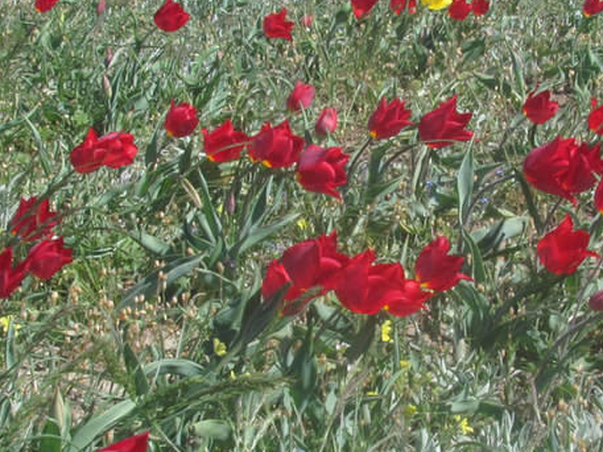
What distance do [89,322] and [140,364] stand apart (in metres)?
0.63

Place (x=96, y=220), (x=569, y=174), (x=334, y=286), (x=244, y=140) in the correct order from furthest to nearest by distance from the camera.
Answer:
(x=96, y=220)
(x=244, y=140)
(x=569, y=174)
(x=334, y=286)

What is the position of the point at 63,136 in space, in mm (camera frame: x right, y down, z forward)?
(-856, -326, 3480)

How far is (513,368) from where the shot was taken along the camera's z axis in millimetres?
2235

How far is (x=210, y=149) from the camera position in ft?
7.59

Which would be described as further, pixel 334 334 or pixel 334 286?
pixel 334 334

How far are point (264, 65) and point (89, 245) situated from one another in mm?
1680

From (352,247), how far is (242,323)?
0.85m

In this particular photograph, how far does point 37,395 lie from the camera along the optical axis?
1619 millimetres

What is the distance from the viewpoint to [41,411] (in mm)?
1844

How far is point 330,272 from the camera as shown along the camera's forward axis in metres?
1.52

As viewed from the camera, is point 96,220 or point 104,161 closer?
point 104,161

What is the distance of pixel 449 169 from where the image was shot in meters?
3.01

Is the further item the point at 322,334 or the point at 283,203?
the point at 283,203

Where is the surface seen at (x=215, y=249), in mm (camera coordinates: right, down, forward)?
(-218, 61, 2438)

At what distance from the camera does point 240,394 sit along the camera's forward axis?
144 centimetres

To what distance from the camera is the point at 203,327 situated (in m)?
2.06

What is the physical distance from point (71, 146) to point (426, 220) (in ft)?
4.41

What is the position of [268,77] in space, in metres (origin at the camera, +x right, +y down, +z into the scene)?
(-0.13, -0.62, 3.89)

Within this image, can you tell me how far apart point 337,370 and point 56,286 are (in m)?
0.92

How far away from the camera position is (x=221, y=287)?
8.06 ft

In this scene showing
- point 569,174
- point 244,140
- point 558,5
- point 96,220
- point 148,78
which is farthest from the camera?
point 558,5

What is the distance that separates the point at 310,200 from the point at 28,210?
104cm
